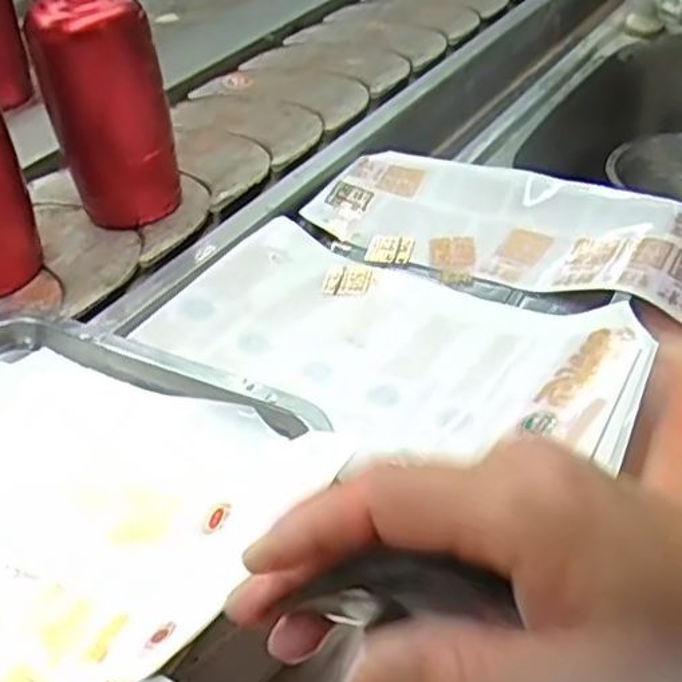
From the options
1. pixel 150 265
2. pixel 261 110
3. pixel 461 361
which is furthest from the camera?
pixel 261 110

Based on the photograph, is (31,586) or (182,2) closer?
(31,586)

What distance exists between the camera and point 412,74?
86.9 cm

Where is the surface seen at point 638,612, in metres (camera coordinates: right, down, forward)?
(0.065, 0.060, 0.183)

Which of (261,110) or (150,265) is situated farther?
(261,110)

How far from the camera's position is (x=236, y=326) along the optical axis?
561 mm

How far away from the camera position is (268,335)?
553 millimetres

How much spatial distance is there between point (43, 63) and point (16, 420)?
10.73 inches

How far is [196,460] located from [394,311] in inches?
8.04

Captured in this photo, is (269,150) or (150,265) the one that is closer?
(150,265)

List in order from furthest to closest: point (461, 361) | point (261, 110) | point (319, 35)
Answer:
point (319, 35)
point (261, 110)
point (461, 361)

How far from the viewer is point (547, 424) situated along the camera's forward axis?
0.445 m

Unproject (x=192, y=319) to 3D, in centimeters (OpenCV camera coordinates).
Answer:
(-10.0, -1.5, 56.5)

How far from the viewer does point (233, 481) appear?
0.398 m

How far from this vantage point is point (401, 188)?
68.6 cm

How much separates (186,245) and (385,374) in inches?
7.38

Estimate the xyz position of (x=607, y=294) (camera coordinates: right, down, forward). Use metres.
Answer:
(0.171, -0.030, 0.527)

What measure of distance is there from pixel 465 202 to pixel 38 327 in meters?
0.332

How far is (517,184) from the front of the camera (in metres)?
0.654

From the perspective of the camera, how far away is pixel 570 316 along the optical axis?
52.8 centimetres

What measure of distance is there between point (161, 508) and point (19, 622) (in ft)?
0.244

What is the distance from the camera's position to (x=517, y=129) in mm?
789

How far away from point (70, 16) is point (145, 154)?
108mm
